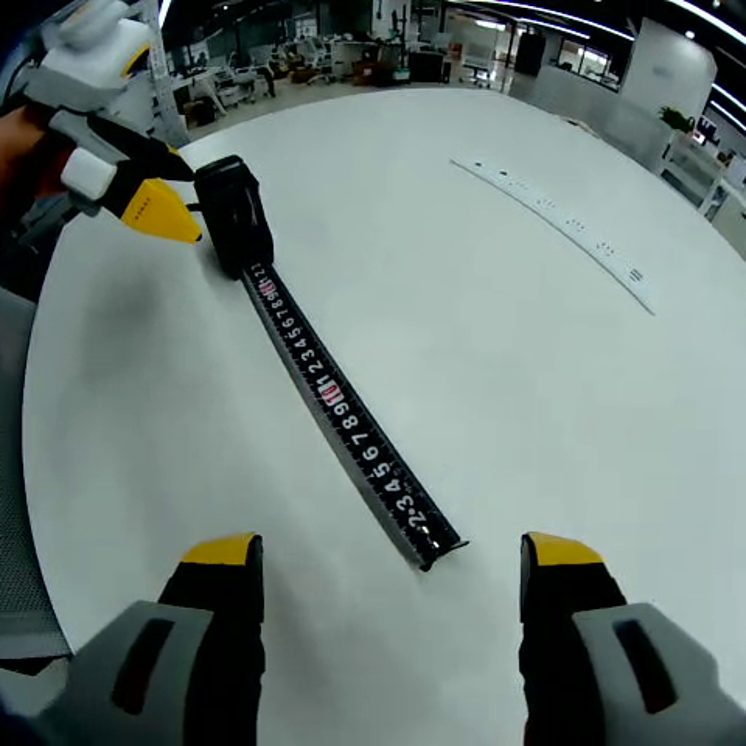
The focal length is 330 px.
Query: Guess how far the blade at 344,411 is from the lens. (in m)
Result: Seen from the camera, the blade at 344,411 lies at a depth of 0.174 metres.
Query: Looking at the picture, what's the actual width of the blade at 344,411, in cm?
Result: The blade at 344,411 is roughly 2.7 centimetres across.
